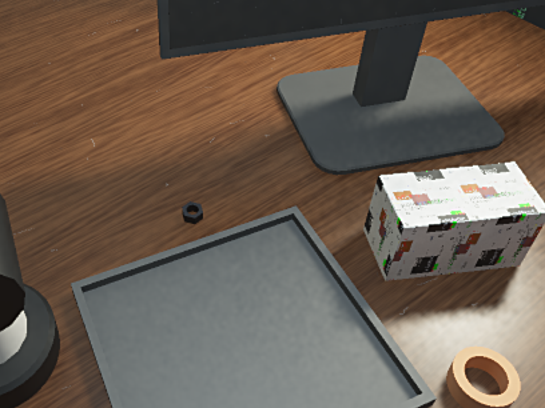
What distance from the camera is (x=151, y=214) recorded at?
2.076 feet

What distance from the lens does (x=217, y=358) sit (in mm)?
536

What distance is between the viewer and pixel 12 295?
1.327 feet

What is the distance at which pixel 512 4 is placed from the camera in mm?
694

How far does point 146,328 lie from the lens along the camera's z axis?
0.546 metres

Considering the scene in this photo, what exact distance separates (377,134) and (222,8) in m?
0.240

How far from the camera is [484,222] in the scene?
567 millimetres

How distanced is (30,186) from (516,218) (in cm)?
46.2

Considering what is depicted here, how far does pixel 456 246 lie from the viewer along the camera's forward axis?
58.6cm

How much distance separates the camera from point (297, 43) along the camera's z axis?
849mm

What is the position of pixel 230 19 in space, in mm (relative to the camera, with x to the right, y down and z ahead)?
(-39, -176, 592)

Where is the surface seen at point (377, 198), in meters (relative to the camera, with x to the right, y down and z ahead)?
(0.093, -0.007, 0.597)

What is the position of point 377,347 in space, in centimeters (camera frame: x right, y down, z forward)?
(8.4, 11.7, 55.9)

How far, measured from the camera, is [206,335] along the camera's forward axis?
0.549 m
